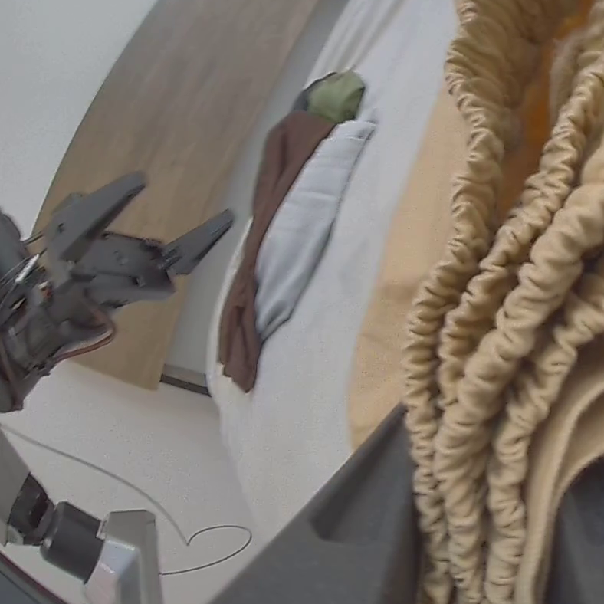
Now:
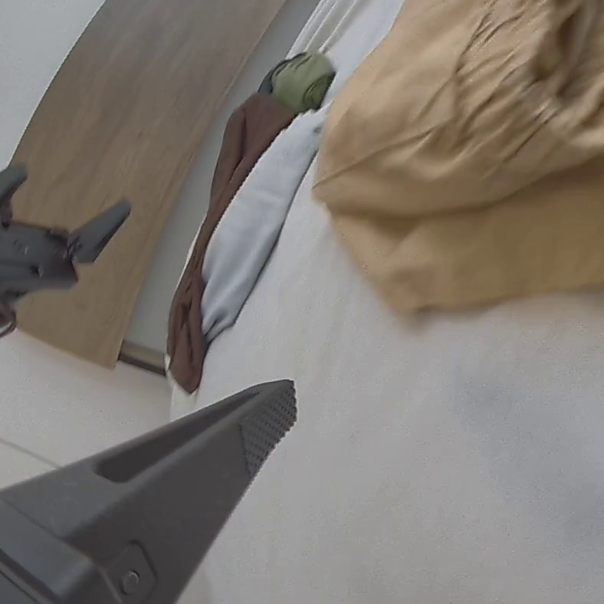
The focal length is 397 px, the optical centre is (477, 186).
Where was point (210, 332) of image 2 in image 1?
[265, 329]
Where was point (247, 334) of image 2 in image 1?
[308, 322]
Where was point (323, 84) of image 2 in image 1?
[357, 96]
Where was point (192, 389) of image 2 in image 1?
[248, 388]
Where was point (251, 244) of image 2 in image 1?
[306, 240]
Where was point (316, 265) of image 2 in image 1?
[379, 239]
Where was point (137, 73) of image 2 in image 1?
[166, 106]
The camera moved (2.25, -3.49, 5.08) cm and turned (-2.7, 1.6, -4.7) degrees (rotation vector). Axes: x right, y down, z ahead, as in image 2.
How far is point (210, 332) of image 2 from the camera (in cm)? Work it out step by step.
Match in image 1: (265, 329)
Lens distortion: too large to triangulate
Depth by eye ≈ 40.2 cm
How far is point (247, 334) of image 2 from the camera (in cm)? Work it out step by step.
Match in image 1: (308, 322)
Lens distortion: too large to triangulate
Depth by eye ≈ 32.6 cm
